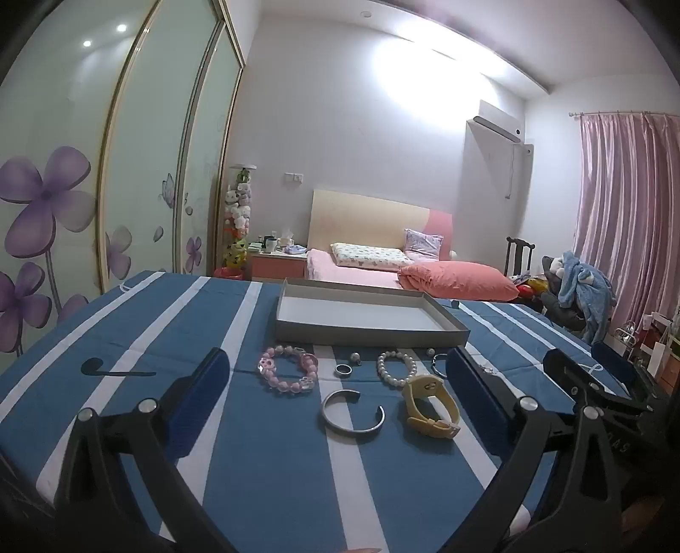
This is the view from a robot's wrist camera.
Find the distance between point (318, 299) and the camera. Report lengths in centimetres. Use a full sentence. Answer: From where the picture was taken, point (318, 299) is about 55.4 centimetres away.
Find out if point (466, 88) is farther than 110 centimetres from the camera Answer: yes
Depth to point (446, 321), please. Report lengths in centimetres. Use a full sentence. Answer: The distance between the lens and point (446, 321) is 48.9 centimetres.
